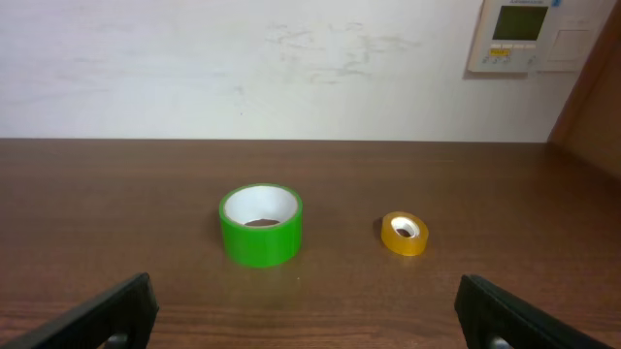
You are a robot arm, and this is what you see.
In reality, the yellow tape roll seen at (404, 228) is 5.1 cm wide.
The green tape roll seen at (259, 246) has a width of 8.1 cm.
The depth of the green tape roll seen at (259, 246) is 31.7 cm.
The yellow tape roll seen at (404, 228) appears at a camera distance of 38.3 cm.
